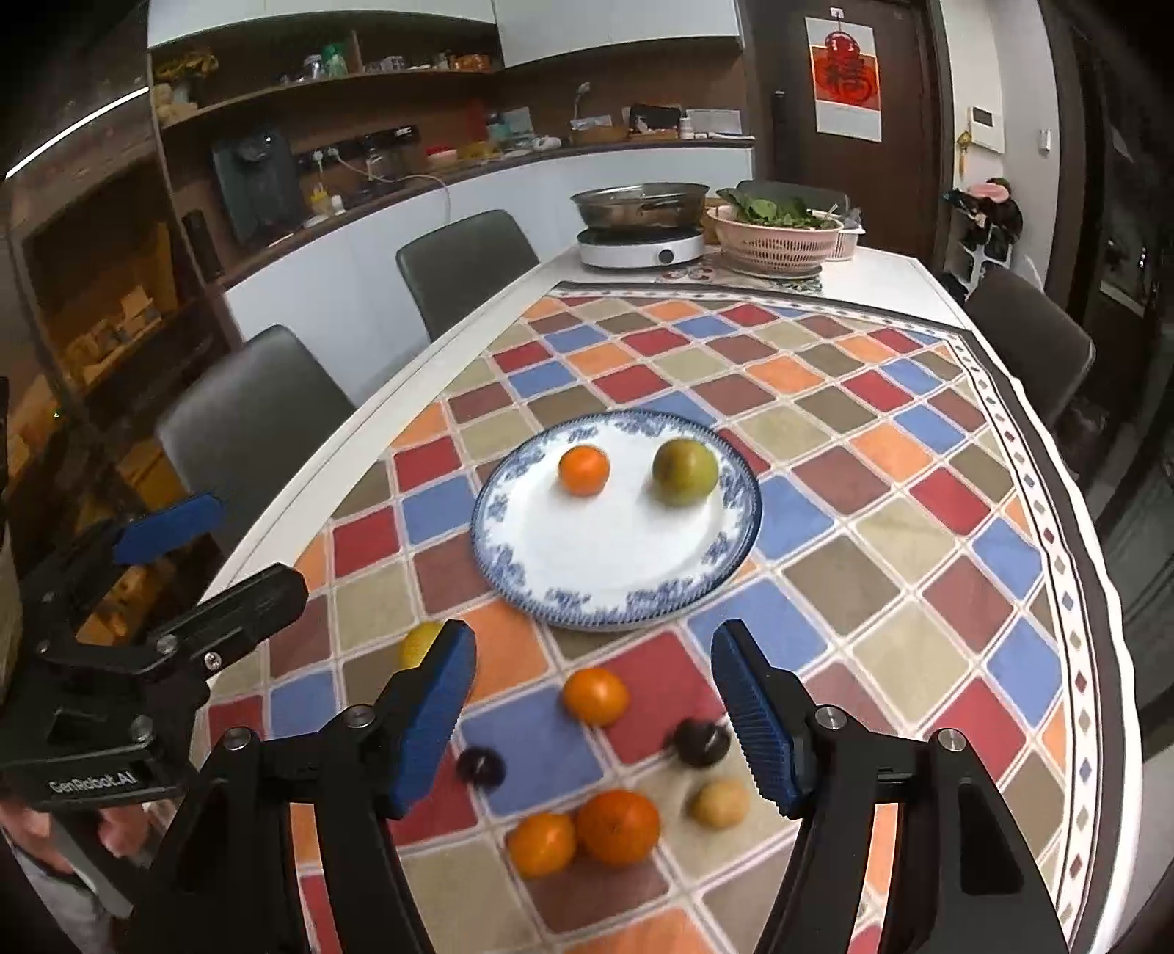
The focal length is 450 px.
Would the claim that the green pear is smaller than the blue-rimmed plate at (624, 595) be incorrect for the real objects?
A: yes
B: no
B
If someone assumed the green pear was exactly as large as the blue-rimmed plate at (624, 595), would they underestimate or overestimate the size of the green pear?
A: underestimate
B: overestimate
B
